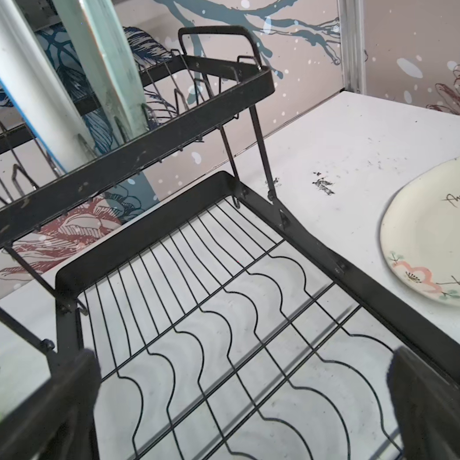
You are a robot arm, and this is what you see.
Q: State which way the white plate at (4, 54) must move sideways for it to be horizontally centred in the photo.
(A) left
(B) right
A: B
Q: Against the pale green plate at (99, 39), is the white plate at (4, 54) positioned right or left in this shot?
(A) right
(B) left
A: B
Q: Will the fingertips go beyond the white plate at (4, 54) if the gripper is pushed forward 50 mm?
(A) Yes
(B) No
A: B
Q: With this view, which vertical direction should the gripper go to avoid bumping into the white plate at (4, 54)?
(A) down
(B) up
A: A
